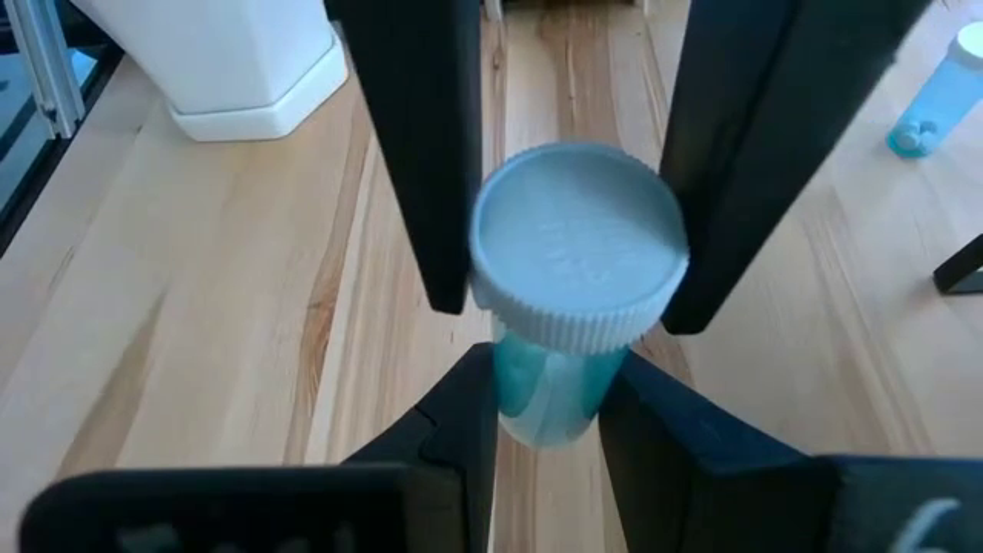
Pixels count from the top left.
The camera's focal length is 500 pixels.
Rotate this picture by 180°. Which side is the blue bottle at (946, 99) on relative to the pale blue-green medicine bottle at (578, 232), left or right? left
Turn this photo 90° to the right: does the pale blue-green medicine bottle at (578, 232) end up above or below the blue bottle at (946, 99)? above
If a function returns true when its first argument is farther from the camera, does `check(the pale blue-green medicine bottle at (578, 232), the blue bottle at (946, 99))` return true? no
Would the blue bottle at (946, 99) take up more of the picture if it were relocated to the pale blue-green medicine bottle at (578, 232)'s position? yes
